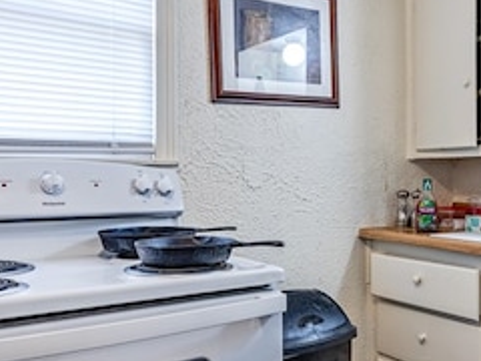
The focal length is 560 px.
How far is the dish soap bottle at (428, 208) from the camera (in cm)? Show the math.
Endpoints: (427, 177), (427, 232)
Real size ≈ 22.4 cm
Apparent size = 232 - 177 = 55 px
Depth = focal length * real size / apparent size = 560 * 22.4 / 55 = 228.1 cm
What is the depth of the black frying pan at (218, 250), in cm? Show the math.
Endpoints: (137, 255), (284, 246)
Real size ≈ 31.2 cm
Apparent size = sqrt((284 - 137)^2 + (255 - 246)^2) = 147 px
Depth = focal length * real size / apparent size = 560 * 31.2 / 147 = 118.9 cm
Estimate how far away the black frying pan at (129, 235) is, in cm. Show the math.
Endpoints: (98, 231), (236, 231)
Real size ≈ 36.2 cm
Apparent size = 236 - 98 = 138 px
Depth = focal length * real size / apparent size = 560 * 36.2 / 138 = 146.9 cm
